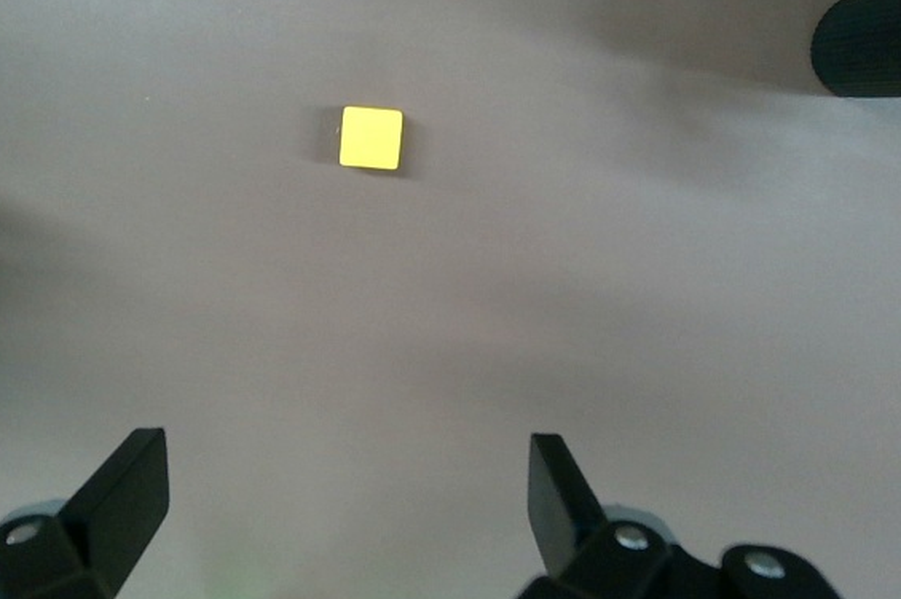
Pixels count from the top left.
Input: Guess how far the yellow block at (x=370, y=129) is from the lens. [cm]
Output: 52.2 centimetres
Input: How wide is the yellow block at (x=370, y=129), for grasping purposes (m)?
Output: 0.050 metres
